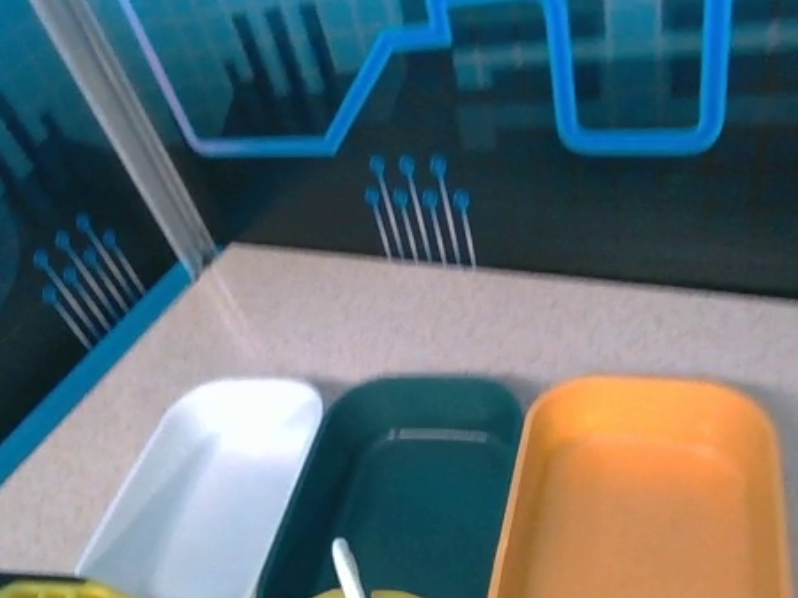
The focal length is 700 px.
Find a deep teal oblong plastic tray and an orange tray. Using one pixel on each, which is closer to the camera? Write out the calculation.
Deep teal oblong plastic tray: pixel (407, 469), depth ≈ 59.3 cm
Orange tray: pixel (644, 567), depth ≈ 47.2 cm
Depths: 47.2 < 59.3
Closer: orange tray
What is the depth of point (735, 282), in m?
0.625
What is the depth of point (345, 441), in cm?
59.4
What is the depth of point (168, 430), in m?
0.638
